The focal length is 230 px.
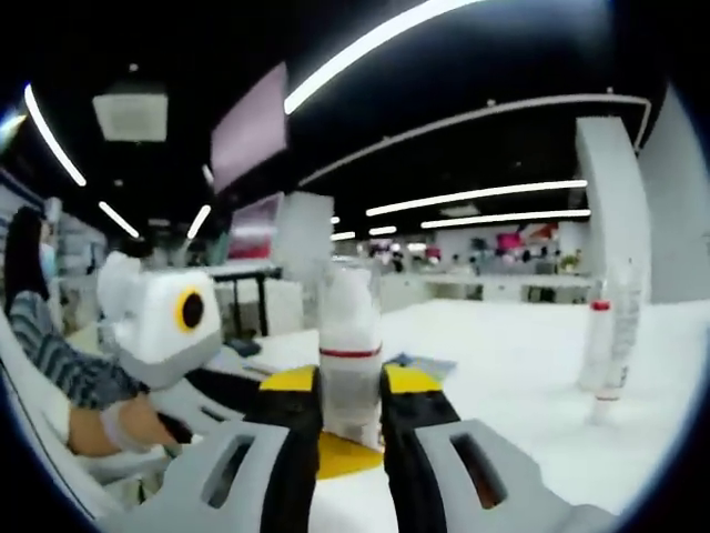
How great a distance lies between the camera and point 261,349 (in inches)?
18.36

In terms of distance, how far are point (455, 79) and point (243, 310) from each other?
9.785ft

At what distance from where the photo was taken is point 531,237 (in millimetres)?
3855

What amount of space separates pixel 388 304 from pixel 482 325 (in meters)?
2.38

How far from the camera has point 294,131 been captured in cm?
290.8

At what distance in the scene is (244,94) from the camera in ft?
2.26

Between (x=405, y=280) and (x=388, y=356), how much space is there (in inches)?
98.98

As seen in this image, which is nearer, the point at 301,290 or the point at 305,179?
the point at 301,290

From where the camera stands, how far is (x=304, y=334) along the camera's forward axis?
0.60m

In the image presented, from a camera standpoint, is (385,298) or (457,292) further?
(385,298)

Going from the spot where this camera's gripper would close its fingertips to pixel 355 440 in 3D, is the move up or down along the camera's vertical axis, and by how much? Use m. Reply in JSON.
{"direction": "down", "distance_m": 0.032}

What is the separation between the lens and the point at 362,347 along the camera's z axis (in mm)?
100

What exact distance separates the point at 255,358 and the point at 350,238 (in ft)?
16.94

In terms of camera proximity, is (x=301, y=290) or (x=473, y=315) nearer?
(x=473, y=315)

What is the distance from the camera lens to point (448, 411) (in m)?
0.07

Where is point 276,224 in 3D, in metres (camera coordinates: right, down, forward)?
(-0.245, -0.132, 0.726)

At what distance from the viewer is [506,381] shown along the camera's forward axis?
282 mm

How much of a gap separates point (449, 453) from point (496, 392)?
312 millimetres

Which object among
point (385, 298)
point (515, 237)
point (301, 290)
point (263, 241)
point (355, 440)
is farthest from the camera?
point (515, 237)

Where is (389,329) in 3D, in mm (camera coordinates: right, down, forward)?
(106, 182, 656)

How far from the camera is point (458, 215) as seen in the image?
462.0 centimetres

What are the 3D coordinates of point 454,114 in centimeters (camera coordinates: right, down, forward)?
(120.8, -180.1, 220.9)

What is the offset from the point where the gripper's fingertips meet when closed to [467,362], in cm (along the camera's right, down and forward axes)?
(20.5, 12.7, 25.4)

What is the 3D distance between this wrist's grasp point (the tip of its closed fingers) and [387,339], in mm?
460

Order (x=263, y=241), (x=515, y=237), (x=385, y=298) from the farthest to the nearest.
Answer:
1. (x=515, y=237)
2. (x=385, y=298)
3. (x=263, y=241)

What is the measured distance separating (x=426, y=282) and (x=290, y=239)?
2.63 metres

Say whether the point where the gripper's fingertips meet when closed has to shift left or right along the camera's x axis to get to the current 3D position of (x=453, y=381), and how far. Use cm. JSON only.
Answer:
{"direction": "right", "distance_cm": 14.7}
